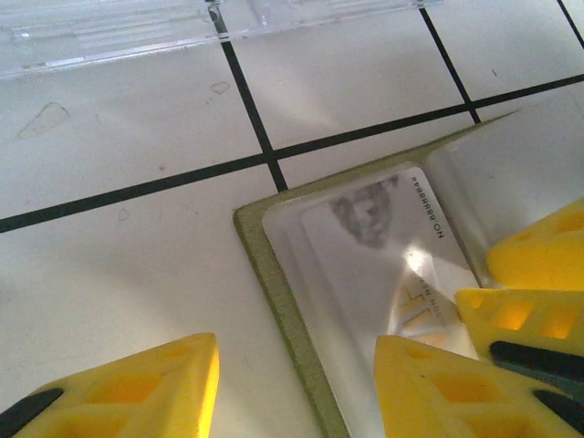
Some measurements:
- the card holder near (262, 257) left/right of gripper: left
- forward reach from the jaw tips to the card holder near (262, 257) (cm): 3
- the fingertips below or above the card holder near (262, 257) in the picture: below
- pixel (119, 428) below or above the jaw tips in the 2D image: below
